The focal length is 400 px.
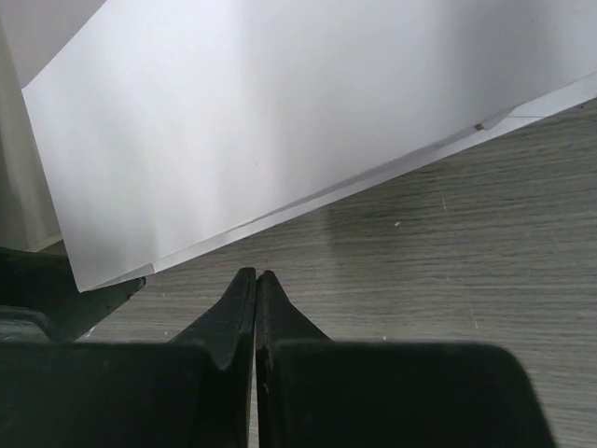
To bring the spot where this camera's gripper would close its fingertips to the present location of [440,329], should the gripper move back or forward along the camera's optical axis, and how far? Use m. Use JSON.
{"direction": "forward", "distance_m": 0.045}

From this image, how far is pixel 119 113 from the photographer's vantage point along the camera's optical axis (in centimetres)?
12.6

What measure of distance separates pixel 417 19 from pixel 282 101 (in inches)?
1.34

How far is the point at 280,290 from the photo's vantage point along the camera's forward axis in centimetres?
12.1

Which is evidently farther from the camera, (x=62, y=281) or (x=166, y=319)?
(x=166, y=319)

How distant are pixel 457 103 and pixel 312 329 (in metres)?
0.06

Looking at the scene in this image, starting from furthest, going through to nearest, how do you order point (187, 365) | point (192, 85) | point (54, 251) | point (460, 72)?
1. point (54, 251)
2. point (192, 85)
3. point (460, 72)
4. point (187, 365)

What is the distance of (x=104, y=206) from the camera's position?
0.438 ft

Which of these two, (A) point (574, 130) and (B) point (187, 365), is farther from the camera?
(A) point (574, 130)

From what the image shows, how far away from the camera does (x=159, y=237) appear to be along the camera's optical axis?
0.406ft

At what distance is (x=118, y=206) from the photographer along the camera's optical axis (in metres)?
0.13

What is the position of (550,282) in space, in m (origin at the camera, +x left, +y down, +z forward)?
(-0.103, 0.024, 0.173)

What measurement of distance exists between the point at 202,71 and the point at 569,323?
17.1 cm

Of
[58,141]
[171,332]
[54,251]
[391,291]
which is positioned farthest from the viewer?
[171,332]

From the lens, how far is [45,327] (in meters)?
0.10

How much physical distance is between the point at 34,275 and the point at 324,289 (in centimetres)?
14.0

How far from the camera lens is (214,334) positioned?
0.08m

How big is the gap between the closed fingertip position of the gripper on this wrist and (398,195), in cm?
8.6

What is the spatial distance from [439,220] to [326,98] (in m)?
0.11

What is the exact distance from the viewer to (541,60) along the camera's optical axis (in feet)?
0.24

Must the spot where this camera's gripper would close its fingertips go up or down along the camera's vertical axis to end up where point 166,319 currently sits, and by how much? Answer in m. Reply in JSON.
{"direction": "down", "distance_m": 0.046}

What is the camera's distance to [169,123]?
116 millimetres

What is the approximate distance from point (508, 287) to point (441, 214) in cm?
4.1

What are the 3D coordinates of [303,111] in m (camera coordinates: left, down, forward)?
(-0.001, -0.027, 0.098)

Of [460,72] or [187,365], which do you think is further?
[460,72]

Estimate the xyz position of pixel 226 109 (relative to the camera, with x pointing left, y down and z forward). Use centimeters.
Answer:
(2.0, -3.1, 10.7)

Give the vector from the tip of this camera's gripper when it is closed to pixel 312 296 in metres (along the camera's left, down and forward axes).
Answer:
(-0.023, 0.019, 0.073)
